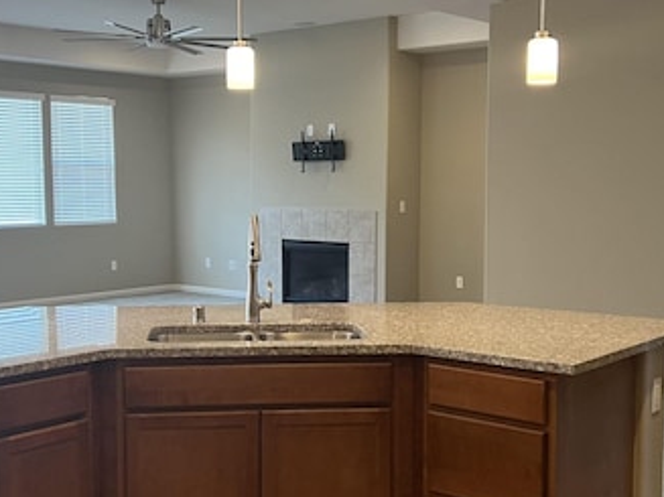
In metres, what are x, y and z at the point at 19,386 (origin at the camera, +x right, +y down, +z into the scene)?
(-0.89, 0.39, 2.51)

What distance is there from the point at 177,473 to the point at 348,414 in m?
0.56

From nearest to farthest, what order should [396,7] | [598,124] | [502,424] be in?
[502,424] < [598,124] < [396,7]

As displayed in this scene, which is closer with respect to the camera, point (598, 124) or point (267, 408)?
point (267, 408)

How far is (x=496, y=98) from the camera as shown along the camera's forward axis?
6390 mm

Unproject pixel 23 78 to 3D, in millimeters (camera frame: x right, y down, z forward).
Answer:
(-3325, -1835, 9512)

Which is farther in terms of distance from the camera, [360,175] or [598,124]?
[360,175]

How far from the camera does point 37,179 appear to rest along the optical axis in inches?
384

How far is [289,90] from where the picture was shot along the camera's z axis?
29.6 feet

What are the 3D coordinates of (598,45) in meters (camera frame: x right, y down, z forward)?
(1.74, -1.33, 5.89)

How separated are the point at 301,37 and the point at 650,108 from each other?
162 inches

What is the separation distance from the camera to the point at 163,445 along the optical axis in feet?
9.03

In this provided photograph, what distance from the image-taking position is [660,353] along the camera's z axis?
3030mm

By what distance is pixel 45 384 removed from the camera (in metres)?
2.58

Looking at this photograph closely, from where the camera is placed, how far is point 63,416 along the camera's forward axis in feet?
8.62

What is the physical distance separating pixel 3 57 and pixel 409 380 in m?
7.32

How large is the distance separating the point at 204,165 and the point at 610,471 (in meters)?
8.50

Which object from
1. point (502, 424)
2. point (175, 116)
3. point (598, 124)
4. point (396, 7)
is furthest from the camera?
point (175, 116)

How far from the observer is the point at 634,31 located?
18.9 feet

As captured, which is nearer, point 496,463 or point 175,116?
point 496,463

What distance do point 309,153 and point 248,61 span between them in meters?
5.69

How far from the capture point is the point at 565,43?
238 inches

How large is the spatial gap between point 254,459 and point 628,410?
4.02 feet
